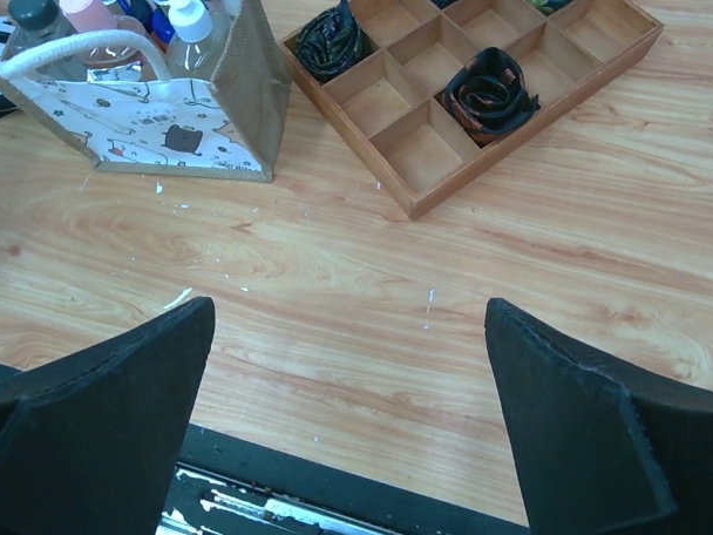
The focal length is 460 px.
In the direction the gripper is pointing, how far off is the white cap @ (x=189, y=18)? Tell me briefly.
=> 29.8 cm more.
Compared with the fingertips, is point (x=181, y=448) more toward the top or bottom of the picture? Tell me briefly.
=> Point (x=181, y=448) is closer to the bottom edge than the fingertips.
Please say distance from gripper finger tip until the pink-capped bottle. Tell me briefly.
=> 35.9 cm from the fingertips.
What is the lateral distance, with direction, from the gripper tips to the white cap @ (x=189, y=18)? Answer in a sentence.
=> That's 13.8 cm left.
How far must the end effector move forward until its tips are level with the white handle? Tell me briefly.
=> 19.6 cm ahead.
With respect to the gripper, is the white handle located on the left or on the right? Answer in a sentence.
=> It's left for the white handle.
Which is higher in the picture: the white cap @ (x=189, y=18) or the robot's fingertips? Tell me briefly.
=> The white cap @ (x=189, y=18) is higher in the picture.
